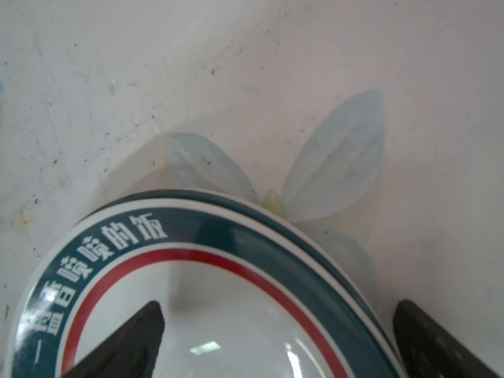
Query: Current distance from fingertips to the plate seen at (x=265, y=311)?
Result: 0.2 inches
